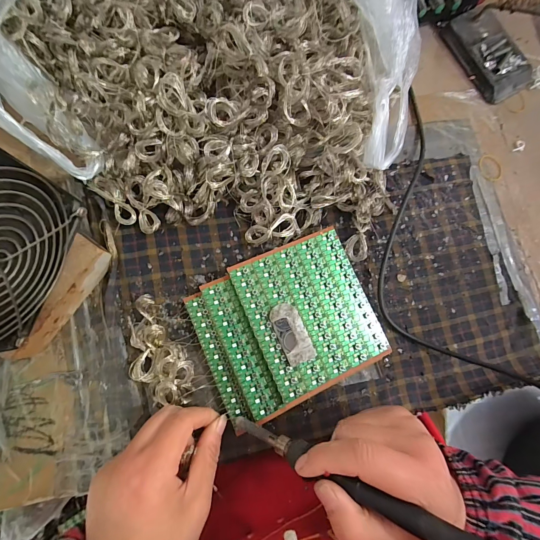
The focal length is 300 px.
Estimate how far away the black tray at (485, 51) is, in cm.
34.7
